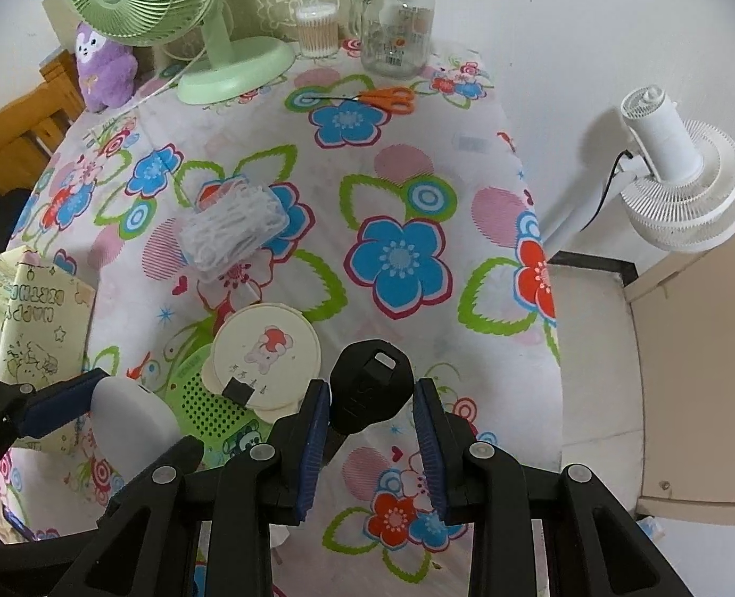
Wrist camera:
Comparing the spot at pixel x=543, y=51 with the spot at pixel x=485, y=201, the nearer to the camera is the spot at pixel x=485, y=201.
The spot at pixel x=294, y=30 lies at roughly 15 inches from the camera.
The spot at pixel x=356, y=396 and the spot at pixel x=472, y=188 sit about 9 inches from each other.
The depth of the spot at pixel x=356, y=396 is 5 inches.
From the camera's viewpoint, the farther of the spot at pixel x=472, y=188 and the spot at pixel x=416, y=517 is the spot at pixel x=472, y=188.
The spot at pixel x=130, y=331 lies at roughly 9 inches from the camera.
